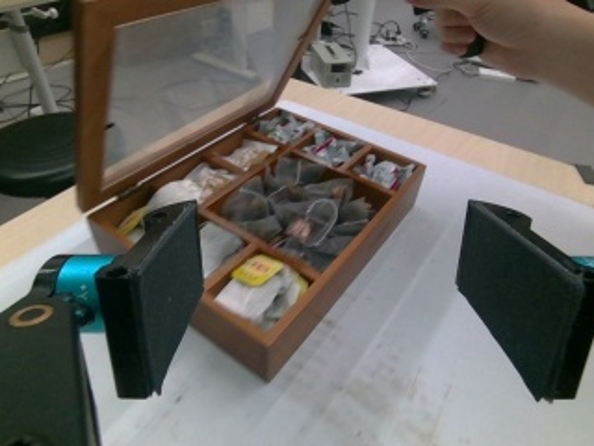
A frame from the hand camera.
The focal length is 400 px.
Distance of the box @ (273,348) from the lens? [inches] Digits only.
10.2

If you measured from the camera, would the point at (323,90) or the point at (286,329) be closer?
point at (286,329)

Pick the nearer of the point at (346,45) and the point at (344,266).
point at (344,266)

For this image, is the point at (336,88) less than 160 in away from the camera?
Yes

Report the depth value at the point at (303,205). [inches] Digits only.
13.9

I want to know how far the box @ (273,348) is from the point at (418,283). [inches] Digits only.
6.4

